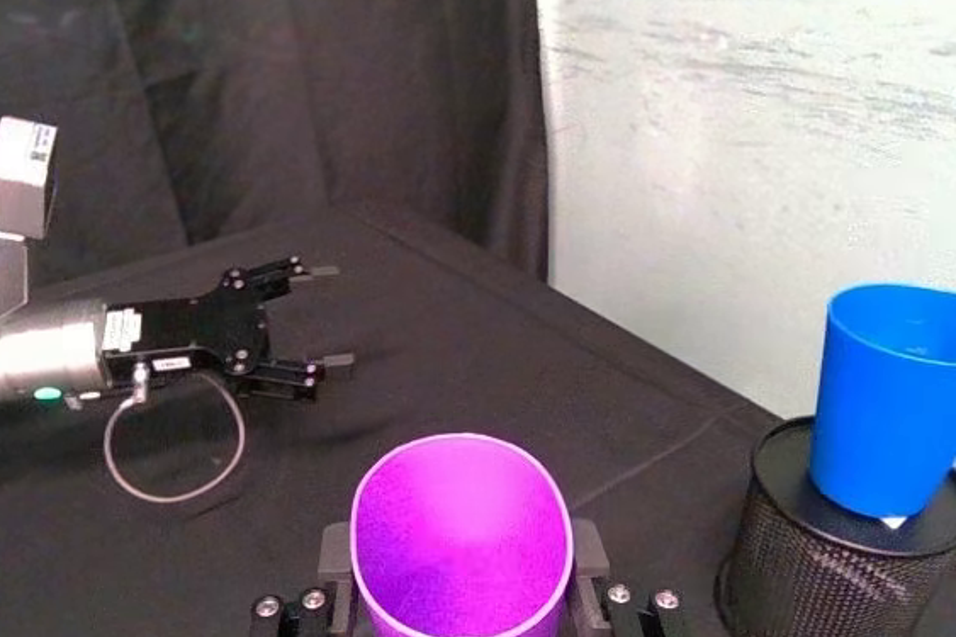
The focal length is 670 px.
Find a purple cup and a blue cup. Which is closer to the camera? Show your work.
Purple cup: pixel (464, 547), depth ≈ 18.0 cm
Blue cup: pixel (885, 408), depth ≈ 24.4 cm
Compare the depths: 18.0 < 24.4
Closer to the camera: purple cup
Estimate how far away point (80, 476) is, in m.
0.483
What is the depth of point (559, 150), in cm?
102.0
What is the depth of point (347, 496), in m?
0.445
